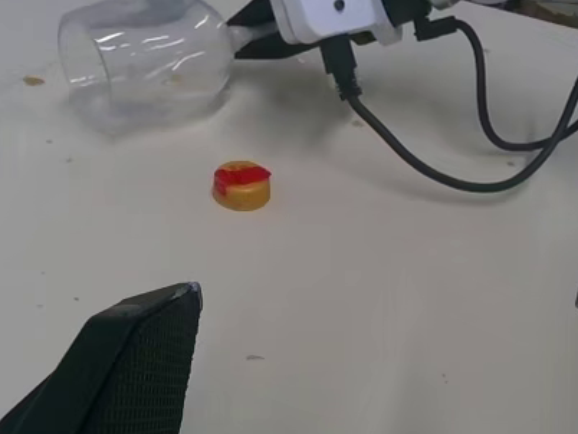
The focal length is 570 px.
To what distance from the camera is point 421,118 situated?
1.274ft

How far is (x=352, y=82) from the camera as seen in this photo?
0.303 meters

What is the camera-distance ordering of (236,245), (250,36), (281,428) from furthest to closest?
1. (250,36)
2. (236,245)
3. (281,428)

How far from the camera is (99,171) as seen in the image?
0.980 ft

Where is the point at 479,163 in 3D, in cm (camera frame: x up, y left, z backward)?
(3.4, -12.0, -35.2)

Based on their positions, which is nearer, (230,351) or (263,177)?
(230,351)

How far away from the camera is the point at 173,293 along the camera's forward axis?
9.3cm

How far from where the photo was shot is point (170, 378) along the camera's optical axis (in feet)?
0.286

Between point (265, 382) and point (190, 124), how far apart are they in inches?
7.18

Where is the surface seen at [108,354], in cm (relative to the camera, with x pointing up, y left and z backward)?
(-1.7, 2.2, -7.1)

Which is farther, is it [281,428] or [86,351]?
[281,428]

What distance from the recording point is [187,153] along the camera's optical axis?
12.60 inches

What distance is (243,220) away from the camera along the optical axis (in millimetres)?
281

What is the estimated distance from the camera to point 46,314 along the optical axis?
0.740ft

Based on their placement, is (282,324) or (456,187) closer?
(282,324)

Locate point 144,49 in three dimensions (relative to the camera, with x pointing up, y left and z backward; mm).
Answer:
(90, 77, -320)

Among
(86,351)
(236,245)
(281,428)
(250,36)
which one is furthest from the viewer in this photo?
(250,36)

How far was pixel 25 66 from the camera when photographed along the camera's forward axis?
0.371 meters

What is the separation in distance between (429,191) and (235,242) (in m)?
0.117

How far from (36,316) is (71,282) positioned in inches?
0.80

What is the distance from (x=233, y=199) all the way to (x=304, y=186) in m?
0.044

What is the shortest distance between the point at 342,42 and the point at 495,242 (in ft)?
0.428

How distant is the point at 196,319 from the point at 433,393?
0.140 metres
